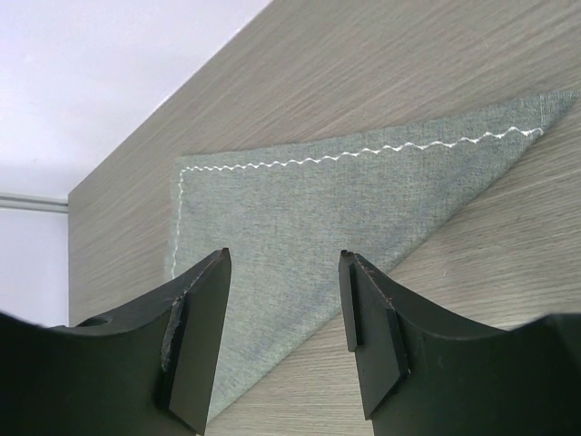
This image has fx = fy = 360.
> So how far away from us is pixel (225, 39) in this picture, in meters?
The camera is 0.49 meters from pixel (225, 39).
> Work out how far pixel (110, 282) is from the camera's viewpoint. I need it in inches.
Maybe 27 inches.
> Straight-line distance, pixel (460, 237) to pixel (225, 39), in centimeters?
Roughly 41 centimeters in a straight line.
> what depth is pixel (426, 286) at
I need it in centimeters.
I'd say 29 centimeters.
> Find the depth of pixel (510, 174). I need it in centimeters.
26 centimeters from the camera.
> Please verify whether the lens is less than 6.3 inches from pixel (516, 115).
No
